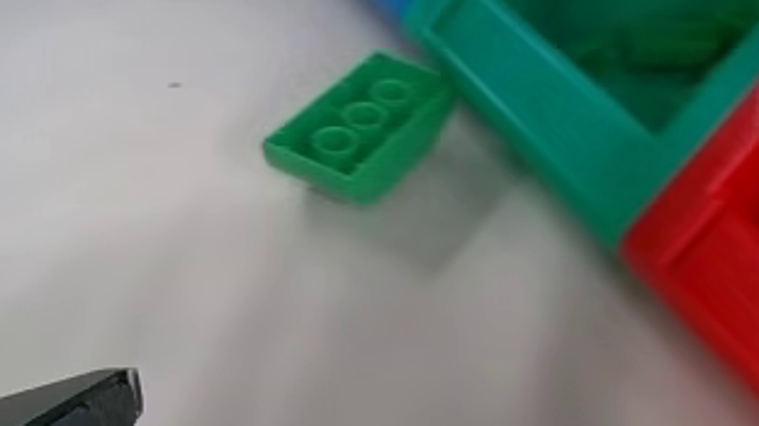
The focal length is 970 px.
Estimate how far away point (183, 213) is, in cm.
28.2
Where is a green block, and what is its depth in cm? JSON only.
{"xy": [361, 137], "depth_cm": 28.5}
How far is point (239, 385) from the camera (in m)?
0.240
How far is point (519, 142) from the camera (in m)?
0.278
